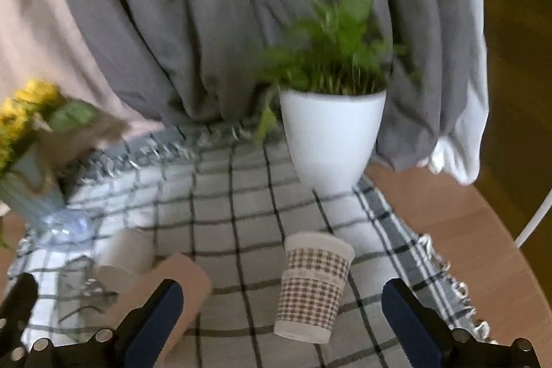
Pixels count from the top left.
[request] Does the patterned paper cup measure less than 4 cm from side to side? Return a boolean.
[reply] false
